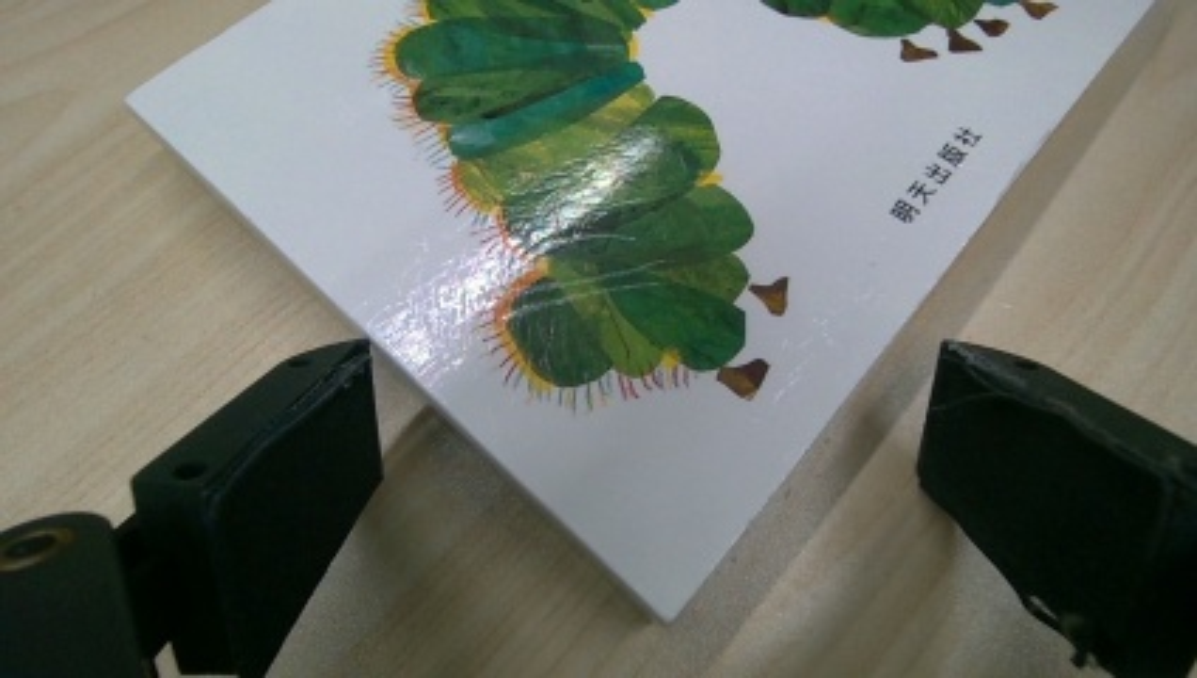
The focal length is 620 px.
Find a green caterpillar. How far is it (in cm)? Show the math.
Pixel: (582, 153)
Edge pixels: (500, 235), (717, 147)
Size in the image = sqrt((717 - 500)**2 + (235 - 147)**2) = 234 px
Physical size ~ 3.8 cm
Distance = focal length * physical size / size in the image = 620 * 3.8 / 234 = 10.1 cm
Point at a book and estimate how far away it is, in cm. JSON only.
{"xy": [630, 204], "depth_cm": 9.5}
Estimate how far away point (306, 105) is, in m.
0.10
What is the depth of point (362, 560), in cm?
9.5
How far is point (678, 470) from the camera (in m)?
0.08
